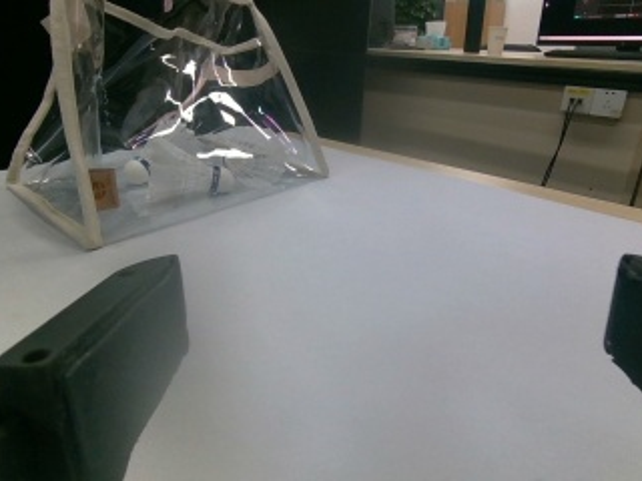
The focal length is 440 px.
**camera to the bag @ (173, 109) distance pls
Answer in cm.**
39.2

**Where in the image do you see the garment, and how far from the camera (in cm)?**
no garment in view

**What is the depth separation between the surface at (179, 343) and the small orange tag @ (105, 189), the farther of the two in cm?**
27.7

